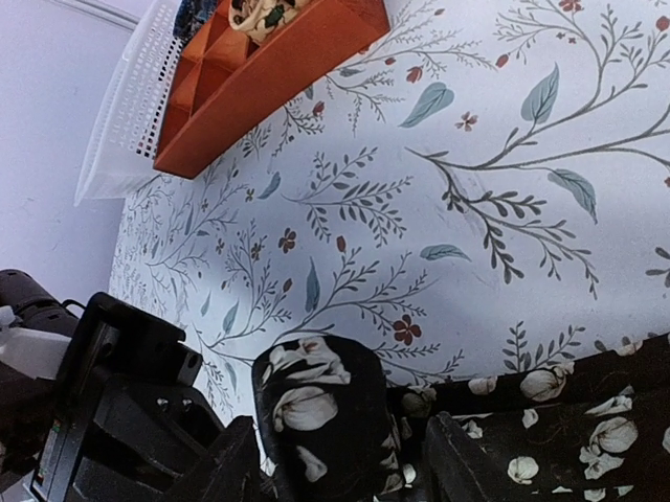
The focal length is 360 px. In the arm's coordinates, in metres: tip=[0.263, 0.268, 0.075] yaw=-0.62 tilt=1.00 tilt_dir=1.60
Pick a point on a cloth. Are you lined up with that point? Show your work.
Cloth: pixel (257, 18)
Where the gripper would land if it went straight down: (362, 426)
Error right in the picture ≈ -0.057 m
Error up in the picture ≈ 0.218 m
Picture right, in the arm's axes = (cos(yaw), sin(yaw)) = (cos(-0.62), sin(-0.62)) = (0.814, -0.581)
Picture up, in the arm's axes = (-sin(yaw), cos(yaw)) = (0.581, 0.814)
Move = error right × picture right + error up × picture up = -0.057 × (0.814, -0.581) + 0.218 × (0.581, 0.814) = (0.080, 0.211) m
New position = tip + move = (0.263, 0.268) + (0.080, 0.211) = (0.343, 0.479) m
Distance to move = √(0.080² + 0.211²) = 0.226 m
Lined up (within 0.02 m)? 0.226 ≥ 0.02, so no
